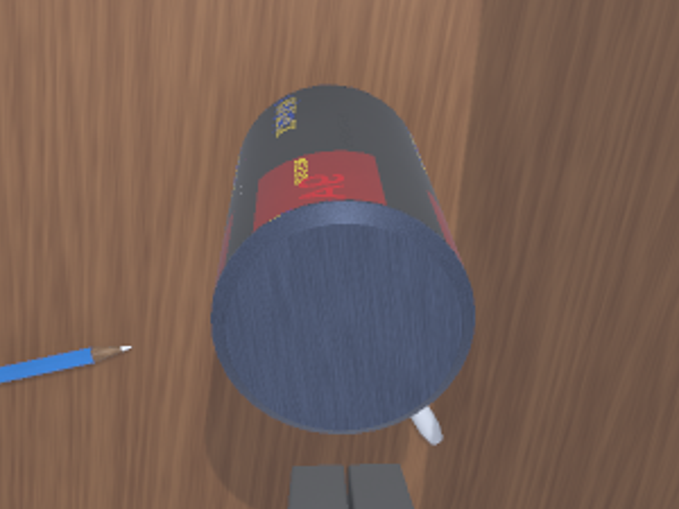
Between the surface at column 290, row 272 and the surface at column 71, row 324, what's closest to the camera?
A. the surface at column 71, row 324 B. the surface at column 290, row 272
B. the surface at column 290, row 272

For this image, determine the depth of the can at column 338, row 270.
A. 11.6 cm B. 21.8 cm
B. 21.8 cm

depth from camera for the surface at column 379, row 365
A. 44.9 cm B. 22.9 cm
B. 22.9 cm

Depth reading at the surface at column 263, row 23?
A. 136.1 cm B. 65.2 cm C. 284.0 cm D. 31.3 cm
D. 31.3 cm

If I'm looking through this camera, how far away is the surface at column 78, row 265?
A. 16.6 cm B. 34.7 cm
B. 34.7 cm

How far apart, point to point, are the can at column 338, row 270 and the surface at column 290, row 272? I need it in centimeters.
1.1 cm.

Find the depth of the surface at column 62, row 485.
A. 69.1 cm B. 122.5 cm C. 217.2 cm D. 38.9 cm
D. 38.9 cm

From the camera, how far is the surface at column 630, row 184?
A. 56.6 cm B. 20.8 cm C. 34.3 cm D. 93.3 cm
C. 34.3 cm

